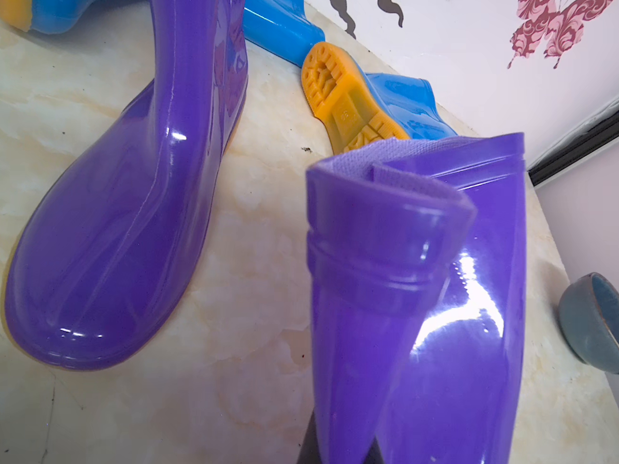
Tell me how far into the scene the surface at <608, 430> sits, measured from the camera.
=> It's about 16.0 in away.
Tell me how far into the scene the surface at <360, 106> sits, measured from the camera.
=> It's about 13.0 in away.
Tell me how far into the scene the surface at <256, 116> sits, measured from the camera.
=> It's about 13.0 in away.
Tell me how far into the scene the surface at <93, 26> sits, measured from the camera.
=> It's about 10.8 in away.
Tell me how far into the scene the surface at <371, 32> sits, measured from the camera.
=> It's about 22.5 in away.
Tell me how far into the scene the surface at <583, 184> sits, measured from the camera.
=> It's about 26.9 in away.
